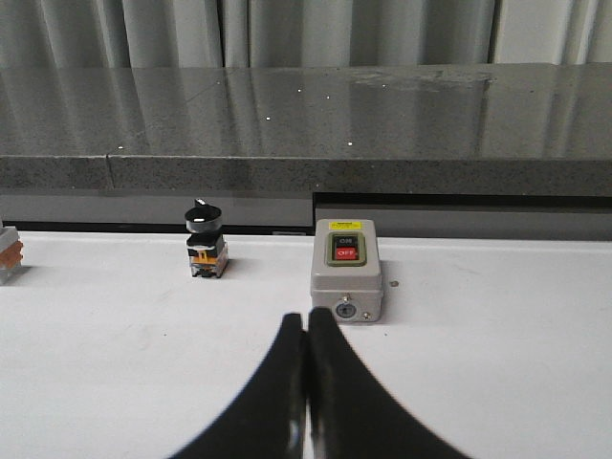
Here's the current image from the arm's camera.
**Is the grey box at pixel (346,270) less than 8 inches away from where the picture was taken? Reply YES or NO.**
NO

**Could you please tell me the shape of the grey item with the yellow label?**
Rectangular, with rounded corners

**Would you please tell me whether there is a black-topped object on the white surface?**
Yes, there is.

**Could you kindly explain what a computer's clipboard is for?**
It temporarily holds copied or cut content so that it can be pasted somewhere else.

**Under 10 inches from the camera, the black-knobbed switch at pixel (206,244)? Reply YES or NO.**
NO

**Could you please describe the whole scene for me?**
A white work surface holds a few small devices, including a grey box with a red part on its face and a small item with a black top. Behind them is a wide, dark, speckled slab, with pale vertical panels at the back. The dark tips of a gripper point in from the bottom of the view.

